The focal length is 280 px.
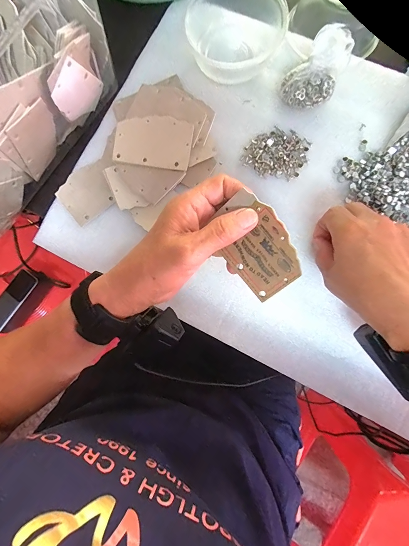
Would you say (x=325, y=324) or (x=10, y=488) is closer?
(x=10, y=488)

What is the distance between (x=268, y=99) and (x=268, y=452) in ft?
1.418

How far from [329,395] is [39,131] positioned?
0.417 metres

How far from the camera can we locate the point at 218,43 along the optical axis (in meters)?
0.355

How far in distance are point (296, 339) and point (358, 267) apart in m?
0.113

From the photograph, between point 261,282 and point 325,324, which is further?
point 325,324

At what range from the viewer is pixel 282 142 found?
0.328 meters

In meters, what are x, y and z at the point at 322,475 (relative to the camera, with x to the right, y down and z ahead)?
(0.402, 0.686, 0.964)

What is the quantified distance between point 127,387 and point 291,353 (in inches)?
8.18

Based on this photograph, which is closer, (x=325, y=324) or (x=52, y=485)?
(x=52, y=485)

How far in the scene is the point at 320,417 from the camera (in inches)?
32.25

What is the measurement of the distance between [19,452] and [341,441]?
0.775m

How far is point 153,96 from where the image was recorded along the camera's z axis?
0.325m

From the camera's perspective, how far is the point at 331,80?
0.307m

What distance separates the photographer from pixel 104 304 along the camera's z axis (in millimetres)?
234

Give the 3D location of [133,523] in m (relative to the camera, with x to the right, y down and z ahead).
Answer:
(-0.044, 0.155, 0.176)

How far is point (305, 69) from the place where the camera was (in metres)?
0.307

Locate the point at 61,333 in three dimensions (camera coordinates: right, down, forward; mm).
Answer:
(-123, 52, 245)

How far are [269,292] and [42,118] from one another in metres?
0.296

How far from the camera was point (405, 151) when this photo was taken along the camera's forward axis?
0.312 meters

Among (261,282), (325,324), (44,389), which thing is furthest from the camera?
(325,324)

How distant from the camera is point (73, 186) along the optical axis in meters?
0.334

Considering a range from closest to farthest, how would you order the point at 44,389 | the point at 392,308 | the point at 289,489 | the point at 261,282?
the point at 392,308 < the point at 261,282 < the point at 44,389 < the point at 289,489
